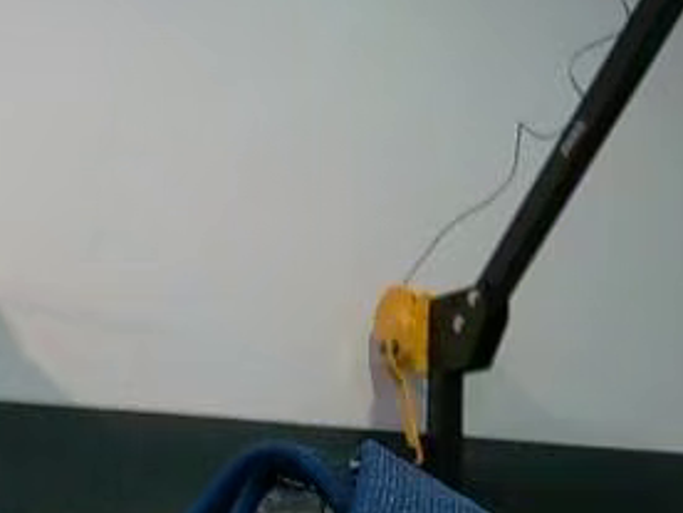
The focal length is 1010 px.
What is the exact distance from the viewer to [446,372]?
1.415 meters

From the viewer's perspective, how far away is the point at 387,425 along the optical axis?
1.493m

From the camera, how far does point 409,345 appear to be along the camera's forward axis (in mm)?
1471

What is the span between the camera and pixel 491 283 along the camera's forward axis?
4.354 feet
